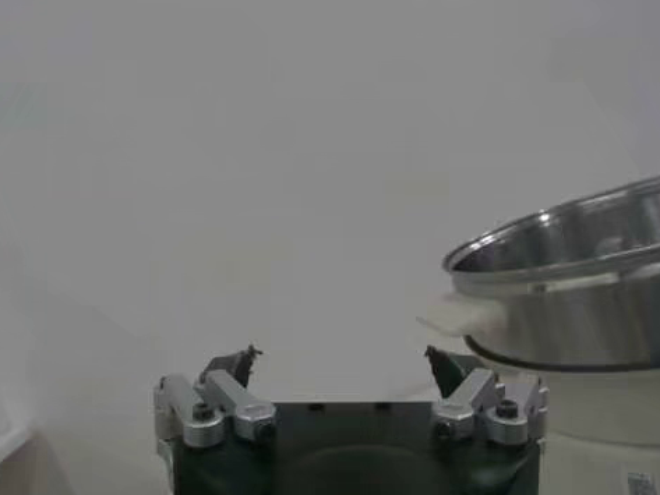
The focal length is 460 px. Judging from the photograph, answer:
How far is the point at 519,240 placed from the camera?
20.31 inches

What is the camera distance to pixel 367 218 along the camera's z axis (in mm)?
663

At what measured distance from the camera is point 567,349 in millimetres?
310

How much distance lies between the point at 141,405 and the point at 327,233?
0.366 meters

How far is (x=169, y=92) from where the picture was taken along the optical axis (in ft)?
1.955

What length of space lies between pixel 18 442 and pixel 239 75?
1.918 feet

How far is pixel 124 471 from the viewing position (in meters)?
0.664

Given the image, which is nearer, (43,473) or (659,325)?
(659,325)

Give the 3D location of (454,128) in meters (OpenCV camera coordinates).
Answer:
(0.179, -0.172, 0.671)

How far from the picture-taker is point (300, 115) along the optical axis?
24.84 inches

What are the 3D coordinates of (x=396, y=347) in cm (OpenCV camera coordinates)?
(10.1, 15.1, 69.5)

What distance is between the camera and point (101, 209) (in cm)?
60.0

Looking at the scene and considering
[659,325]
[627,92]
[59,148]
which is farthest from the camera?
[627,92]

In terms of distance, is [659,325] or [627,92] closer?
[659,325]

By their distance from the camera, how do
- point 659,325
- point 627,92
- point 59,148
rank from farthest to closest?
point 627,92, point 59,148, point 659,325

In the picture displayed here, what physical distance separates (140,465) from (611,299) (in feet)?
2.170

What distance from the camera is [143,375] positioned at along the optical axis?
0.646 meters

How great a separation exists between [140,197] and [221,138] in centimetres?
13.4

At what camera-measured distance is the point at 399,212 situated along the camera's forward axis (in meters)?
0.670

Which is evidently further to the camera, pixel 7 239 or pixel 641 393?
pixel 7 239

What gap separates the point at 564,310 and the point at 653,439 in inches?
3.80

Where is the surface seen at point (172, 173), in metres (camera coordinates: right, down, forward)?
(-0.212, -0.099, 0.610)

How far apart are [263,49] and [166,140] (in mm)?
176
